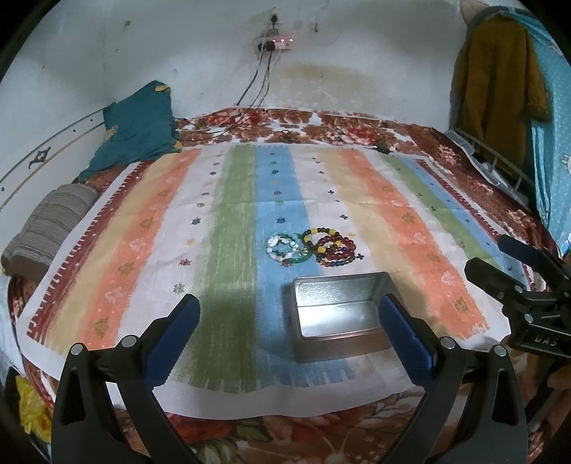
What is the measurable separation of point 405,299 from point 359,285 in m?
0.113

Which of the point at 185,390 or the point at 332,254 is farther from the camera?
the point at 332,254

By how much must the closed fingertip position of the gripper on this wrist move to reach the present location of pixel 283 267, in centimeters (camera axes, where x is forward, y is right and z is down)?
(25.2, -1.0, 2.0)

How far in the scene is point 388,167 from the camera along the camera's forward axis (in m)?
0.753

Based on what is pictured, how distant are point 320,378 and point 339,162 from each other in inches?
26.65

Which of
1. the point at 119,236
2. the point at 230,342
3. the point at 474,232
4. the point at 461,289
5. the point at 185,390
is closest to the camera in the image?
the point at 185,390

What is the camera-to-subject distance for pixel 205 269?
35.7 cm

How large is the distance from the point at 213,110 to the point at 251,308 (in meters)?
1.062

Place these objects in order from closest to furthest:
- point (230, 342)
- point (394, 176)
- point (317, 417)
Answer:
point (317, 417), point (230, 342), point (394, 176)

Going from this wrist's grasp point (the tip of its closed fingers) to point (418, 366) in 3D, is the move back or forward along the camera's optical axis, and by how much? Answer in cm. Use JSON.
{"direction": "back", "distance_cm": 6.9}

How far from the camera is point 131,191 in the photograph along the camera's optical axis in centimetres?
53.5

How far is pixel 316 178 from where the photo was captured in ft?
2.045

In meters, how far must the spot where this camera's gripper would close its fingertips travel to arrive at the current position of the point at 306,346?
0.124

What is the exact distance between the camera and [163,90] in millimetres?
811

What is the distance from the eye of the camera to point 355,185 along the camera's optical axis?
0.614 metres

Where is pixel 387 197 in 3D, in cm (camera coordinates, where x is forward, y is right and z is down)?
(58.2, 28.1, -11.1)

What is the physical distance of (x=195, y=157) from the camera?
27.54 inches

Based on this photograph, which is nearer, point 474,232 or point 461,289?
point 461,289

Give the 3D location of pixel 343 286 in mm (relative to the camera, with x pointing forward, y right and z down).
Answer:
(300, 77, 71)

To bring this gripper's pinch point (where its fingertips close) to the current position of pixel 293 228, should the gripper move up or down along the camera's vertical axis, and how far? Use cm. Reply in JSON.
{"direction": "up", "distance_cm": 4.9}

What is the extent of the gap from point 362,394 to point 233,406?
14.0 cm

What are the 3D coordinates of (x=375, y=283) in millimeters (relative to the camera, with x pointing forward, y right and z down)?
(303, 128, 70)

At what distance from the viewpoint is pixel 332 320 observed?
0.990 feet

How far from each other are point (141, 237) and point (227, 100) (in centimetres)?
88.4

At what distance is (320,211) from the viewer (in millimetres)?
502

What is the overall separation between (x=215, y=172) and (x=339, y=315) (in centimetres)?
53.3

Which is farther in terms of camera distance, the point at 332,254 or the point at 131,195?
the point at 131,195
